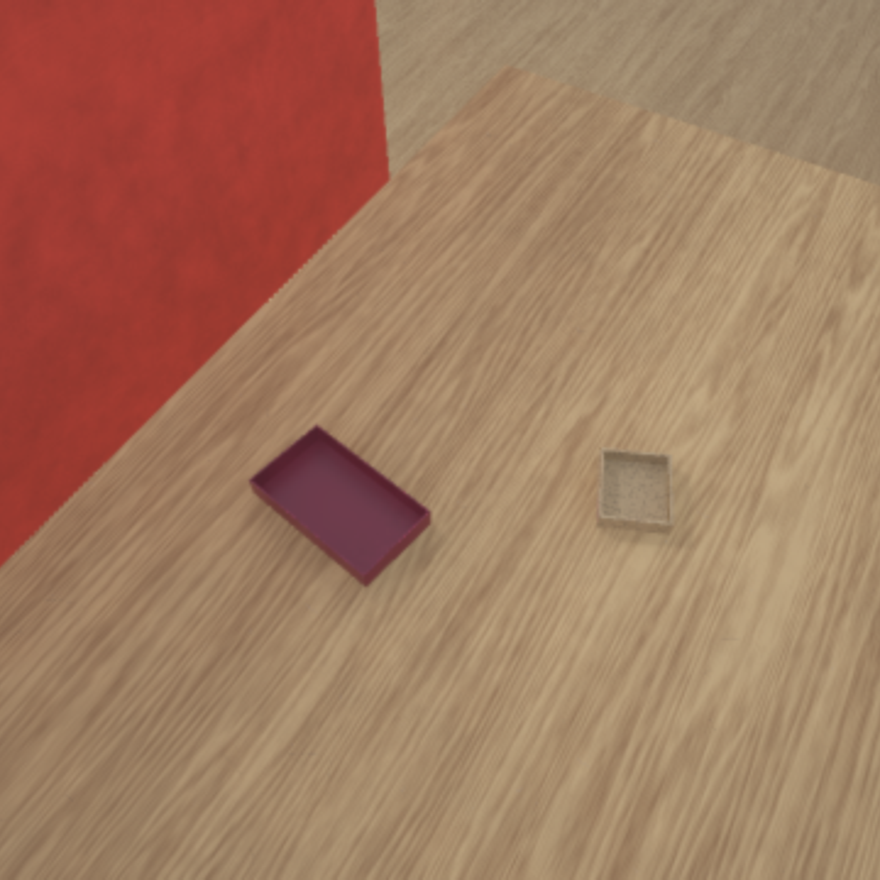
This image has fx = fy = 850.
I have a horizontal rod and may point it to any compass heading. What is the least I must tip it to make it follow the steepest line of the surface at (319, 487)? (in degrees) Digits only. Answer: 0
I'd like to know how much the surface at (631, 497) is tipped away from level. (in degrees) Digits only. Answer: 0
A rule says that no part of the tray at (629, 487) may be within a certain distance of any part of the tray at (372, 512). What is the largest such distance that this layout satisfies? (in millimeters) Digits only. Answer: 169
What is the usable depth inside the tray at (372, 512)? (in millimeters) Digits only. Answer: 23
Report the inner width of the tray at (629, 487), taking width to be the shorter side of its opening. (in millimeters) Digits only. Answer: 69
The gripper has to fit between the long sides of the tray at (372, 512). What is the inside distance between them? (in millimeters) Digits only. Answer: 92
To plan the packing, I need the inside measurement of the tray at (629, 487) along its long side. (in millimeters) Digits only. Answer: 81
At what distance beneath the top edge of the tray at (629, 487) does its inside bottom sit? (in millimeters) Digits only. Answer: 16
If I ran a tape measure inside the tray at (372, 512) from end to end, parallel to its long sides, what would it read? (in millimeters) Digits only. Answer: 163
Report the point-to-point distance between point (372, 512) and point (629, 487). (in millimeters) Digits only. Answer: 271
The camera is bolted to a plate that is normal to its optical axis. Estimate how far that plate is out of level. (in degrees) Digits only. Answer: 36
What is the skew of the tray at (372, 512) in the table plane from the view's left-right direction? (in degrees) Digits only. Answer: 42
